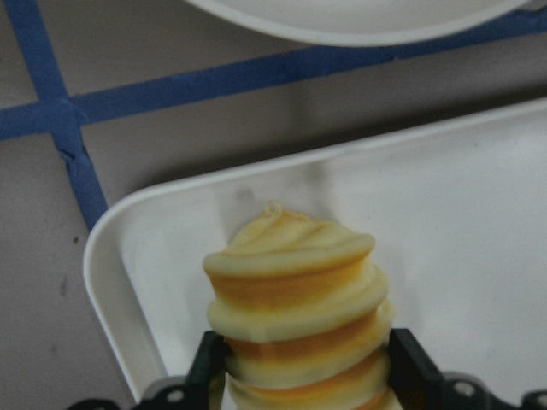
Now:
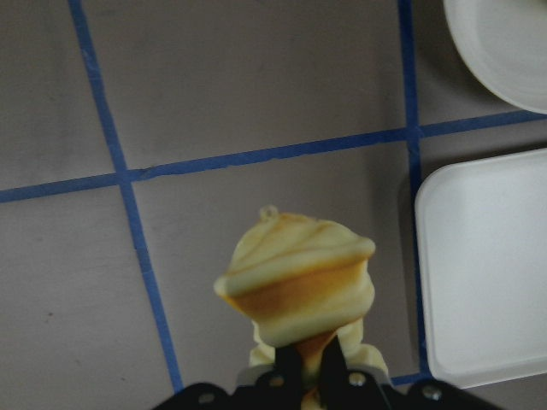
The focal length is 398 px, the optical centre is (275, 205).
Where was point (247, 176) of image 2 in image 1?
out of view
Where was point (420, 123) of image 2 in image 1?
[70, 90]
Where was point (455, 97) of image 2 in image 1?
[143, 21]
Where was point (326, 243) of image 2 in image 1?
moved
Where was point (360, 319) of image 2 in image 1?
moved
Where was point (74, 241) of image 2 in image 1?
out of view
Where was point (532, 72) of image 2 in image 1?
out of view
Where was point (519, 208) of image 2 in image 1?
hidden
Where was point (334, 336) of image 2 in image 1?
on the gripper
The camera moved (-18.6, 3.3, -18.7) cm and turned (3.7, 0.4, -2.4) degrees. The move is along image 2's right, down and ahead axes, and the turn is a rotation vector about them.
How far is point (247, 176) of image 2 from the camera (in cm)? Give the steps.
Match in image 1: out of view, so can't triangulate
Estimated depth ≈ 32.6 cm
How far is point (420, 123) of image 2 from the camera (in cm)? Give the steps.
Match in image 1: (70, 90)
Lens distortion: small
With the camera's turn undone = (70, 90) rotated by (-3.7, -0.4, 2.4) degrees = (74, 109)
Disparity in x = 74 − 420 = -346 px
Pixels from centre = 74 − 275 = -201 px
Depth = (focal length × move right − pixels from centre × move ahead) / disparity = (398 × (-18.6) − (-201) × (-18.7)) / (-346) = (-7402.8 − 3758.7) / (-346) = -11161.5 / (-346) = 32.3 cm
